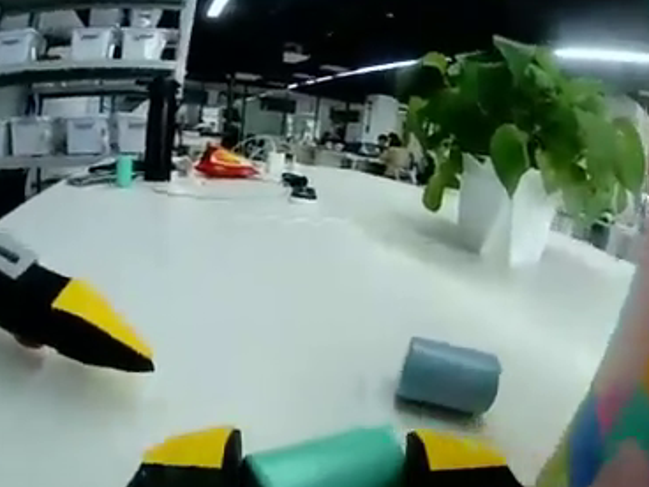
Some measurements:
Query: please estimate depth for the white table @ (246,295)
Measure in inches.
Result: ~9.9 inches
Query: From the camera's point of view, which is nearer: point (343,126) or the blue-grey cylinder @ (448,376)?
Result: The blue-grey cylinder @ (448,376)
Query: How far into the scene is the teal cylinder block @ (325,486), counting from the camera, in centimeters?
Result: ~8.4 centimeters
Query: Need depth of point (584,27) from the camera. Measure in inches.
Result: ~100.7 inches
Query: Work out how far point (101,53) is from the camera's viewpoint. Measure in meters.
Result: ~1.727 meters
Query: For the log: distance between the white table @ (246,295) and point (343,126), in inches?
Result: ~246.3 inches
